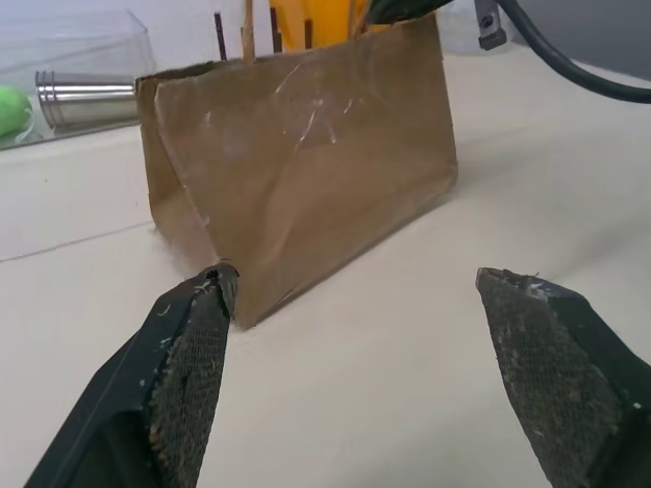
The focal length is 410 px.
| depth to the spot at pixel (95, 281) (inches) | 10.1 |
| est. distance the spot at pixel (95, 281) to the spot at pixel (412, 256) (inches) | 8.0 |
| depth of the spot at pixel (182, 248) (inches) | 10.2 |
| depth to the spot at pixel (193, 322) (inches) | 2.8 |
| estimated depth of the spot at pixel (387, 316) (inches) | 8.9 |
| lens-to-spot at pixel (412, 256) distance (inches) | 10.6 |
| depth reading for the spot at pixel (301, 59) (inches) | 9.1 |
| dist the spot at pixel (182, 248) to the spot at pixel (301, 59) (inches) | 5.3 |
